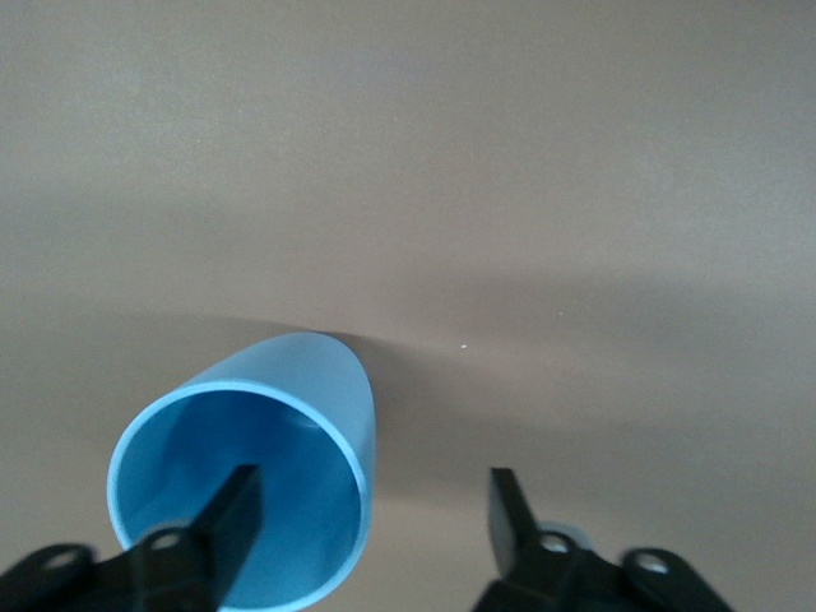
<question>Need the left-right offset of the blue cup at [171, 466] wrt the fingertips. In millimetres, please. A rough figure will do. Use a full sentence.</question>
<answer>The lateral offset of the blue cup at [171, 466] from the gripper fingertips is 73 millimeters left.</answer>
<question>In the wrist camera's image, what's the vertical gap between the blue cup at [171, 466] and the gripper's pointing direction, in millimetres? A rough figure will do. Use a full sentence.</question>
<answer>The TCP, moving up or down in the tool frame to center on the blue cup at [171, 466], needs to go 4 millimeters up.</answer>
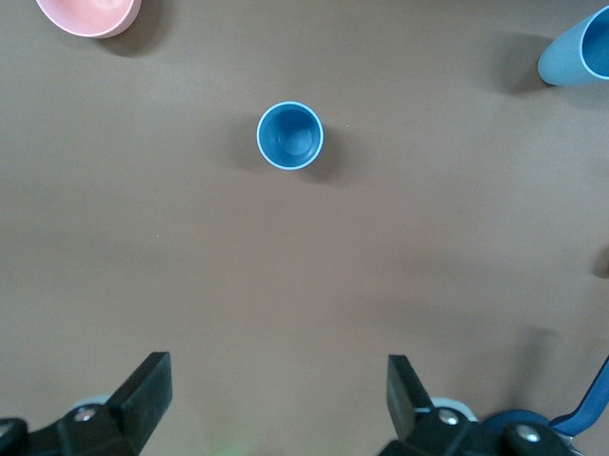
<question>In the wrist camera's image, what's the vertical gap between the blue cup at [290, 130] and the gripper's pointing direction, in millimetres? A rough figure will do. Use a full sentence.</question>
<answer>The TCP, moving up or down in the tool frame to center on the blue cup at [290, 130], needs to go 159 millimeters up.</answer>
